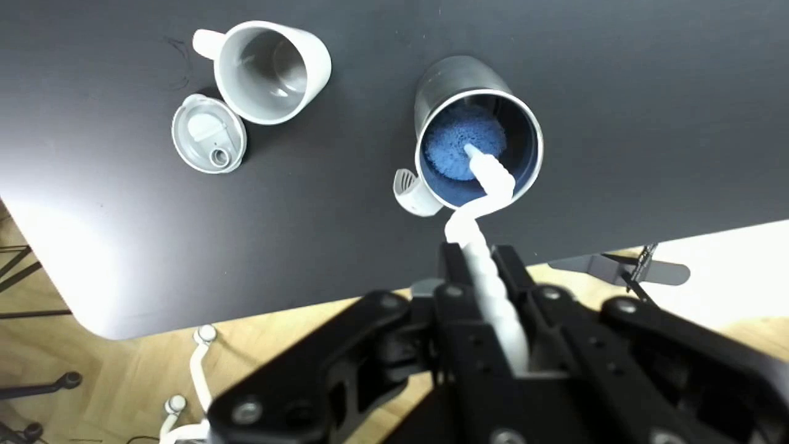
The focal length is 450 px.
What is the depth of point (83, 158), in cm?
57.4
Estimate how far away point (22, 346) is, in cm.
172.9
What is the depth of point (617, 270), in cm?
140.8
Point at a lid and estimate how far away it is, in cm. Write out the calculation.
Location: (209, 133)
Opposite edges: (172, 123), (245, 147)
Apparent span = √((245 − 172)² + (147 − 123)²) = 77 px
Actual span ≈ 9.0 cm
Depth = focal length × actual span / apparent span = 450 × 9.0 / 77 = 52.6 cm
